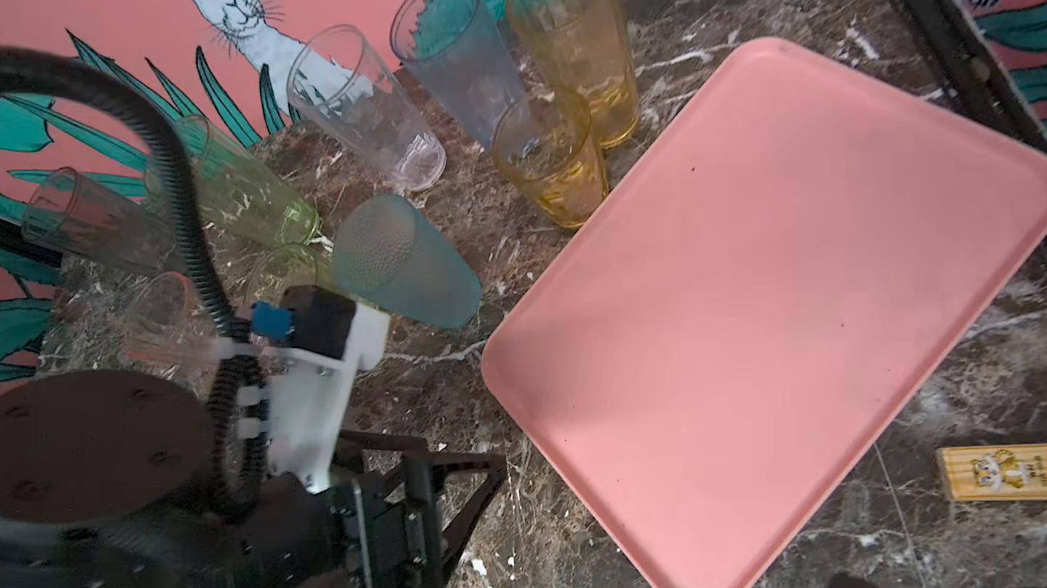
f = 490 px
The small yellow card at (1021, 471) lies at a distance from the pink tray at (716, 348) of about nineteen centimetres.
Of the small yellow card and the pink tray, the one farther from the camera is the pink tray.
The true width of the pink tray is thirty-eight centimetres.
